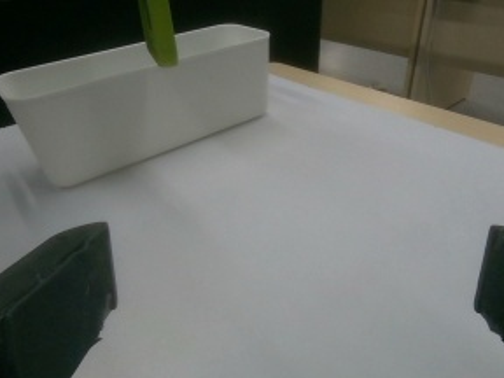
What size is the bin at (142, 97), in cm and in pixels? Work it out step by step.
True size ≈ 25.3 cm
Edges: (24, 132), (266, 78)
Size in pixels = √((266 − 24)² + (132 − 78)²) = 248 px
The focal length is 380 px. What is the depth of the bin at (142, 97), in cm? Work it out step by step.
Depth = focal length × true size ÷ size in pixels = 380 × 25.3 ÷ 248 = 38.8 cm
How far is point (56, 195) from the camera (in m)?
0.36
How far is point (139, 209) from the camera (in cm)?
33.5
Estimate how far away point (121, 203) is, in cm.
34.3
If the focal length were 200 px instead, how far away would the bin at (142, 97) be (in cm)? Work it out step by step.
Depth = focal length × true size ÷ size in pixels = 200 × 25.3 ÷ 248 = 20.4 cm
